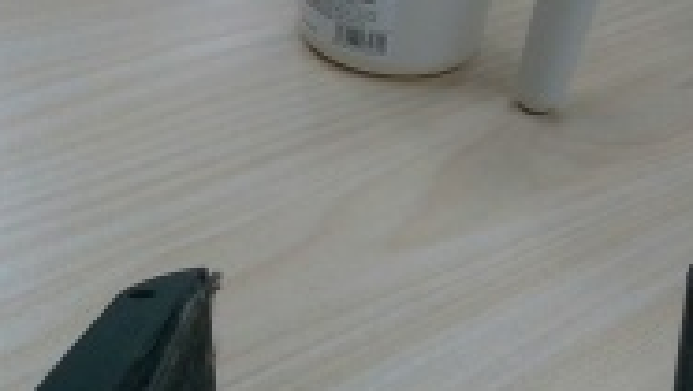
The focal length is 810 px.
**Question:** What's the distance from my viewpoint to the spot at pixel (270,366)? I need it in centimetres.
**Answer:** About 18.3 centimetres

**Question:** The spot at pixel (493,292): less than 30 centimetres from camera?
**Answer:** Yes

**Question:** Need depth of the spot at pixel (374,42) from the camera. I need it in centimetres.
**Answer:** About 27.9 centimetres

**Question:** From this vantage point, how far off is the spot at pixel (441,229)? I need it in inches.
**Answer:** About 8.9 inches

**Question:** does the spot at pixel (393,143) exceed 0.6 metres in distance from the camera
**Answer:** No

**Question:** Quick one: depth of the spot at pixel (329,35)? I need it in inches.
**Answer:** About 11.3 inches

